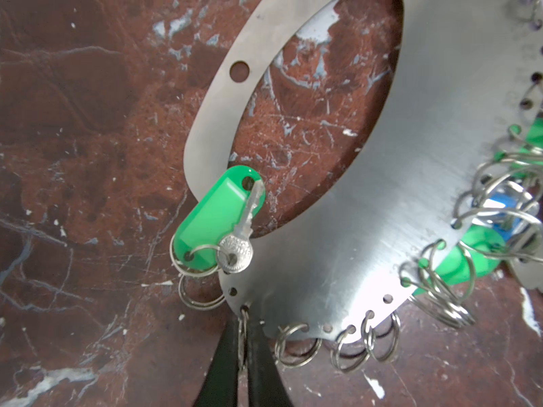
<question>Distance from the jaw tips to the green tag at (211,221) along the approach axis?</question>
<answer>2.3 cm</answer>
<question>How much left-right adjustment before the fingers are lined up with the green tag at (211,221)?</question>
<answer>left 1.3 cm</answer>
